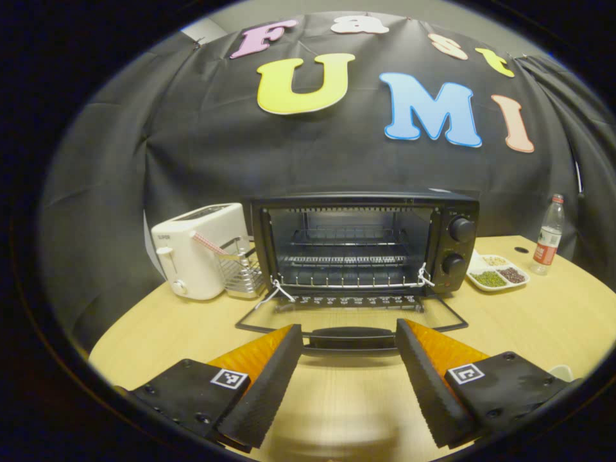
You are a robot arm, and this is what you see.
camera proximity pixel (335, 163) vs the oven door @ (351, 321) ... The oven door @ (351, 321).
pixel (325, 274) camera distance ... 15.5 inches.
depth order pixel (349, 144) vs pixel (262, 303) - farther ... Pixel (349, 144).
lens-to-pixel (414, 369) distance ... 3.0 inches.
the oven door @ (351, 321) ↔ pixel (226, 261) distance ... 10.5 inches.
depth to pixel (226, 261) ... 15.1 inches.
depth reading for pixel (259, 271) ... 15.7 inches.
